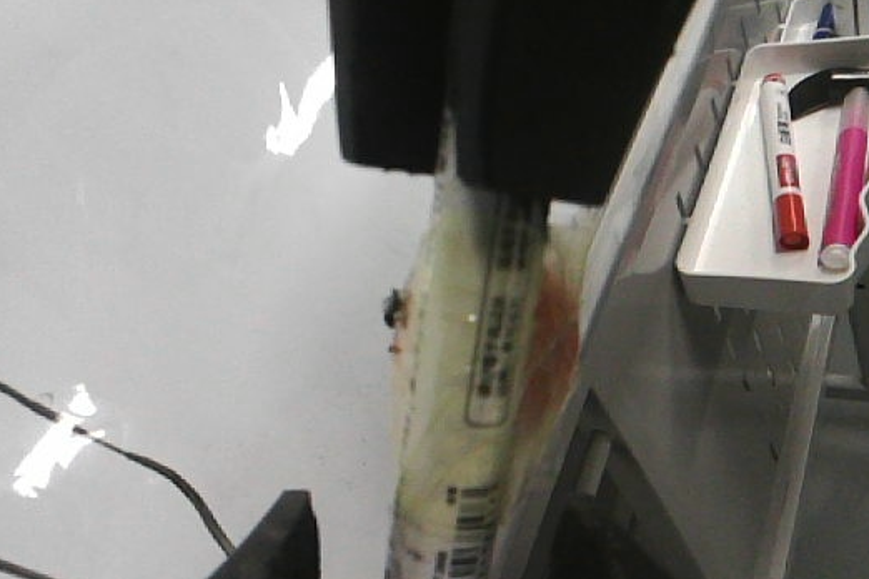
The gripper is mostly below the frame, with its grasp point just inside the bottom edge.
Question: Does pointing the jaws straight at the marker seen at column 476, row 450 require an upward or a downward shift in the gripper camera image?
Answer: up

